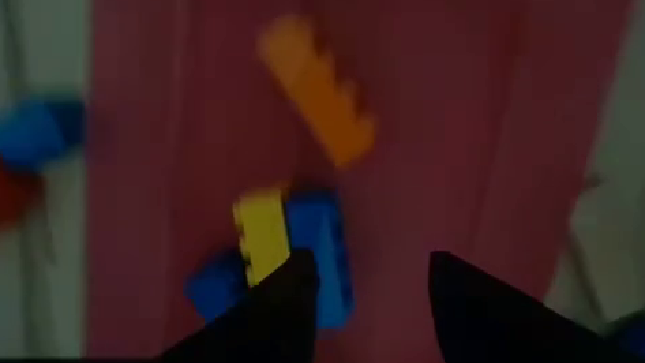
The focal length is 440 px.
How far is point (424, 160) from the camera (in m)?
0.231
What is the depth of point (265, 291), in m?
0.080
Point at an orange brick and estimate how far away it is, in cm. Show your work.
Pixel: (314, 90)
Edges: (295, 106), (340, 75)
Size in pixels = sqrt((340 - 295)**2 + (106 - 75)**2) = 55 px
True size ~ 2.4 cm
Depth = focal length * true size / size in pixels = 440 * 2.4 / 55 = 19.2 cm
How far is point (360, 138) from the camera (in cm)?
19.6
